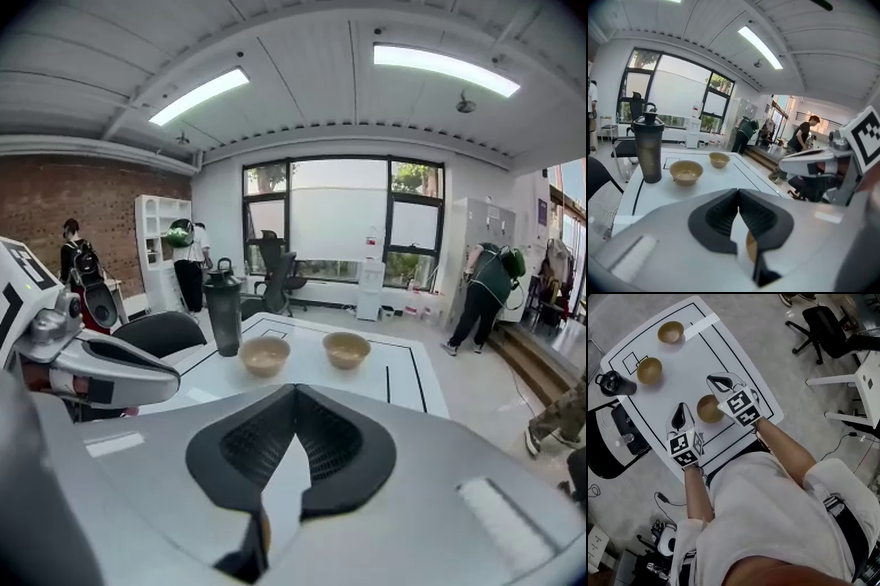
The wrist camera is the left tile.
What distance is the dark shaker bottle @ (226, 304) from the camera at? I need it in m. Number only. 0.39
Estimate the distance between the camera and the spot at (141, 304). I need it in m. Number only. 2.40
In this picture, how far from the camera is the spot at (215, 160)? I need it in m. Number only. 2.68
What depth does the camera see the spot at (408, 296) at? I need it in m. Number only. 2.30
